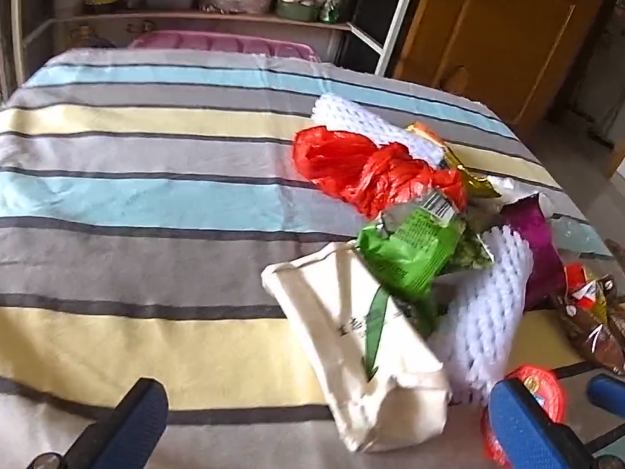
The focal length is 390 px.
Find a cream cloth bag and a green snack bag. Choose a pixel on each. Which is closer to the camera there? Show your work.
Cream cloth bag: pixel (389, 397), depth ≈ 13.8 cm
Green snack bag: pixel (403, 248), depth ≈ 18.5 cm
Depths: 13.8 < 18.5
Closer: cream cloth bag
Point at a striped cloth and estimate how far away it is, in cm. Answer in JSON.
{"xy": [94, 248], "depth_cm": 17.8}
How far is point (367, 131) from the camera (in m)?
0.285
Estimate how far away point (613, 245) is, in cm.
90.9
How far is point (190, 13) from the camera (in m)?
0.925
